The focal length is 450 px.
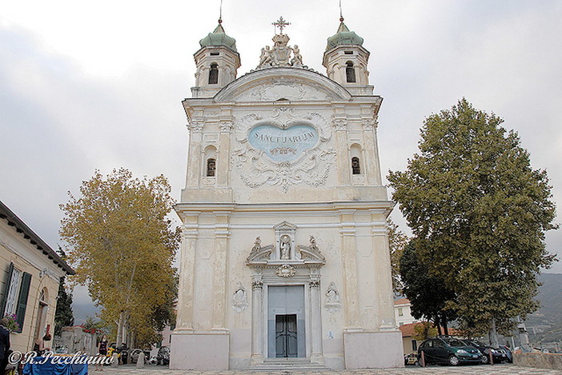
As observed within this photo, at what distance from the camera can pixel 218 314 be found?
1831 cm

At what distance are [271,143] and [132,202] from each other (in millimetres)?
9965

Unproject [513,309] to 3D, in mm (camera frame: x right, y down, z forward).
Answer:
(10388, 5435, 19953)

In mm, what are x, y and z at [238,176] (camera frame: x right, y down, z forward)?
(-1970, -525, 20938)

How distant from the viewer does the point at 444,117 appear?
80.2 ft

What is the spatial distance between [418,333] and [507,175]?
20.0 meters

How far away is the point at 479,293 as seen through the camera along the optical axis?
20.4m

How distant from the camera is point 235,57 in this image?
25344 mm

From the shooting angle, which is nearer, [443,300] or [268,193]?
[268,193]

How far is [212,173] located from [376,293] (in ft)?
30.7

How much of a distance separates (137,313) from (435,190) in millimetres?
17651

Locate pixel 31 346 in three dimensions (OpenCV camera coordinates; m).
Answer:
(-9.01, 5.76, 16.14)

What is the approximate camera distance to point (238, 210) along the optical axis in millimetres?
19922

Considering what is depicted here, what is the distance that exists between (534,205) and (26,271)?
2131 cm

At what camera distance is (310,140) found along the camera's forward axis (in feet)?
71.5

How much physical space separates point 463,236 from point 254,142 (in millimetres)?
11208

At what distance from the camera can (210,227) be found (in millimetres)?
19656

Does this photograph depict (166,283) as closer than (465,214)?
No

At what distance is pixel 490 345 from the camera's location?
814 inches

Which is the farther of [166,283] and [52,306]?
[166,283]

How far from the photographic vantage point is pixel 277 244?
1941 cm
